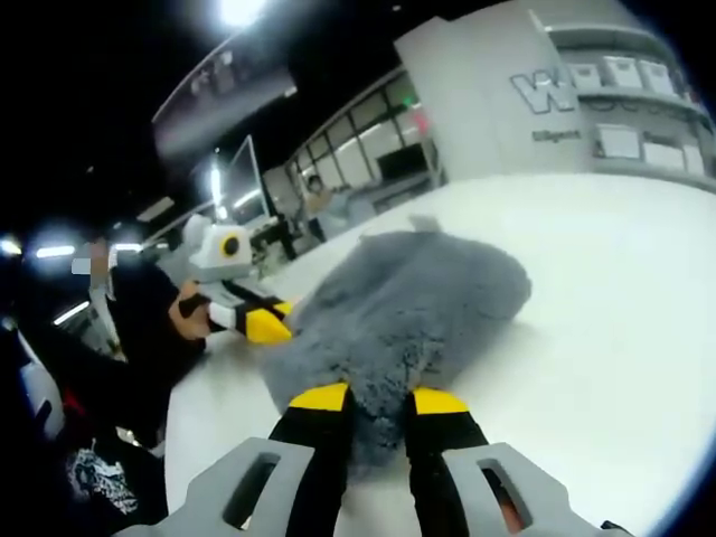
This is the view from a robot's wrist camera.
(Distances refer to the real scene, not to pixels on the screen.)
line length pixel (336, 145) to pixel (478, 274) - 5.199 m
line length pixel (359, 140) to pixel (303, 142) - 1.760 m
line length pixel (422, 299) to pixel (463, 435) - 0.081 m
